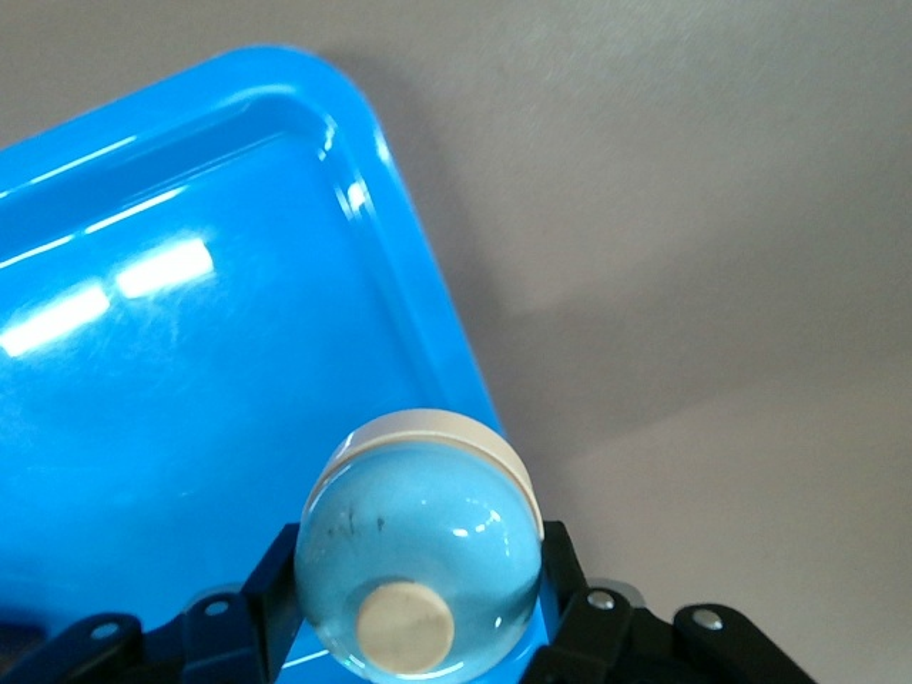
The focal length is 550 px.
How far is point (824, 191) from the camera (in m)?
0.21
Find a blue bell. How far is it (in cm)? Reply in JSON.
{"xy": [415, 547], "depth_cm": 11.3}
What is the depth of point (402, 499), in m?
0.12
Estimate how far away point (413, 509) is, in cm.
11.6
